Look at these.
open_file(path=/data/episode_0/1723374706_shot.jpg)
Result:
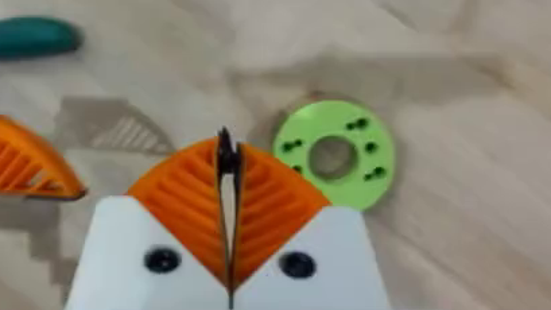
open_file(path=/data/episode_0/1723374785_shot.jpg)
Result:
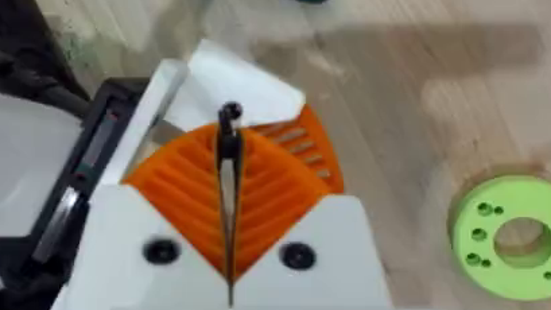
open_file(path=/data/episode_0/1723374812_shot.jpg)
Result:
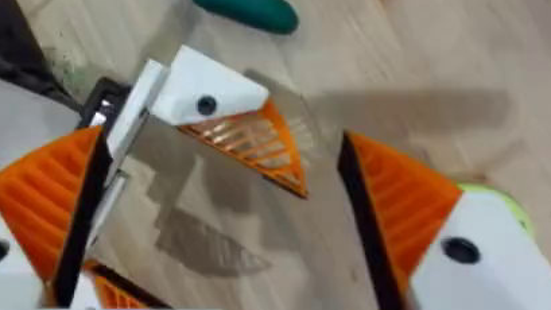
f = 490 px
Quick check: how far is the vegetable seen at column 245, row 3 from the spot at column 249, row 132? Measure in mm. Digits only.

159

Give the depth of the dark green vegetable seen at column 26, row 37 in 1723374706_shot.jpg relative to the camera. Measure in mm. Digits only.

352

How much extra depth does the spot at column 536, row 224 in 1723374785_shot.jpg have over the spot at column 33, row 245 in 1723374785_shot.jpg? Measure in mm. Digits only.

159

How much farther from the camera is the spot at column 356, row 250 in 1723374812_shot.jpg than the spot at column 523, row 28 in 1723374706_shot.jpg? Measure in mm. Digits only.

57

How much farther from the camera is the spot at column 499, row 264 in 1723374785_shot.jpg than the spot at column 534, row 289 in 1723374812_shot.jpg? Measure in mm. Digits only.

256

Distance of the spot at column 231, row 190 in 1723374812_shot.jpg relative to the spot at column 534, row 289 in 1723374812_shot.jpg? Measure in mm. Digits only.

336

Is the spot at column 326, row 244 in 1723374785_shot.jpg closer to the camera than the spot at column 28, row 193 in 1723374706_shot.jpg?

Yes.

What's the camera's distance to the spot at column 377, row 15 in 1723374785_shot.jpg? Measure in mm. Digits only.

361

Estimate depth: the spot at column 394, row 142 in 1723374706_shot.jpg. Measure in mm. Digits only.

388

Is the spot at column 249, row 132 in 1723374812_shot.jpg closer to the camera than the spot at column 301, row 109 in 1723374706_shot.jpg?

Yes.

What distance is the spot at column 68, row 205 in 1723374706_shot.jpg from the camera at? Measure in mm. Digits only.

400

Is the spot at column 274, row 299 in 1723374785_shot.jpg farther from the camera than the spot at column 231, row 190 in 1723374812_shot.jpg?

No.

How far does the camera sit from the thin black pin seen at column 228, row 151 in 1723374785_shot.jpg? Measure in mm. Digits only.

175

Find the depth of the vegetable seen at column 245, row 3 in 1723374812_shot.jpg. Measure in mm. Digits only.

382

